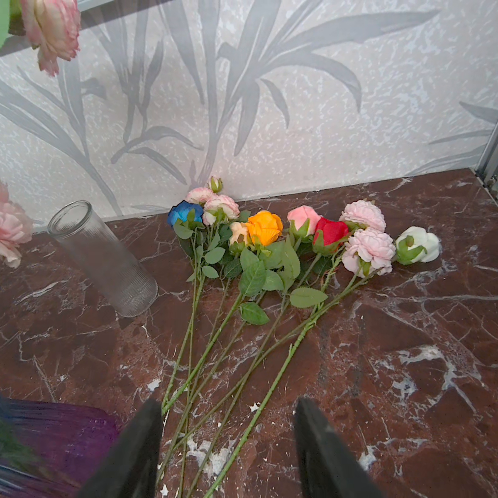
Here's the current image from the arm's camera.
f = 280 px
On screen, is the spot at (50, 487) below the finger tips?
Yes

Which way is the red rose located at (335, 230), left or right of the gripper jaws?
Right

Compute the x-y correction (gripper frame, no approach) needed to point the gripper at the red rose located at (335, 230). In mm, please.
187 mm to the right, then 92 mm down

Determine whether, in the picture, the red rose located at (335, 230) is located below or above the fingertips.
Above

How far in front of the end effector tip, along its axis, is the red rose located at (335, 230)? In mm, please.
361 mm

